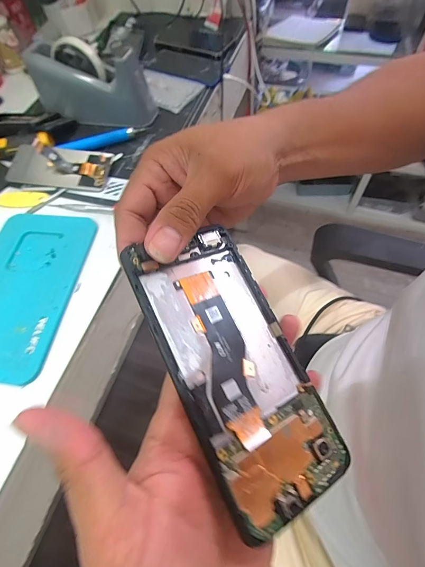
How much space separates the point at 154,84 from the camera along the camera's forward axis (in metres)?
0.58

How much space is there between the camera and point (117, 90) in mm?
488

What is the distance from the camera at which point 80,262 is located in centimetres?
40.0

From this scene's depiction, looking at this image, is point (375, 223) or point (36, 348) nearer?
point (36, 348)

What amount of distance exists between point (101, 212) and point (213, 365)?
344 mm

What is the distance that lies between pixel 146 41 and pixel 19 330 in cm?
65.6

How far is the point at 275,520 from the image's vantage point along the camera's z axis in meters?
0.14

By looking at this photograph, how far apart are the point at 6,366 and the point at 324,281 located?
486 millimetres

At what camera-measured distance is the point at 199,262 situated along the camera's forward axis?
0.630 ft

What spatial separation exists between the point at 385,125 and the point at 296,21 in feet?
3.47

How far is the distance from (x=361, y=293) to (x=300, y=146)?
1.05 m

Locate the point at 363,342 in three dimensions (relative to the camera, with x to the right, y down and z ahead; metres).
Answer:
(0.148, 0.058, 0.304)

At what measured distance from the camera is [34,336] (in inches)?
13.84

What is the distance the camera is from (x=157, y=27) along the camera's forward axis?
0.69m

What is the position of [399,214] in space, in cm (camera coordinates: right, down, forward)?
(77.1, -28.4, 128.0)

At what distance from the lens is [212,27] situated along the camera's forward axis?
679 millimetres

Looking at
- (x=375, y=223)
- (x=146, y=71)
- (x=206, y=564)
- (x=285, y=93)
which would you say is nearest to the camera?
(x=206, y=564)

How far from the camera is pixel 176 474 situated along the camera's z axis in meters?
0.14

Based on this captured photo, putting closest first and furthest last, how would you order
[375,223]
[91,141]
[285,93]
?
[91,141]
[285,93]
[375,223]

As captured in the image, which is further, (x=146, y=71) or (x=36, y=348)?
(x=146, y=71)

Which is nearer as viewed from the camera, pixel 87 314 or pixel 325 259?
pixel 87 314

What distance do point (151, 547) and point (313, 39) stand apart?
4.729 feet

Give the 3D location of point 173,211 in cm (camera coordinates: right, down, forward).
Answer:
(-2.2, -4.1, 17.6)
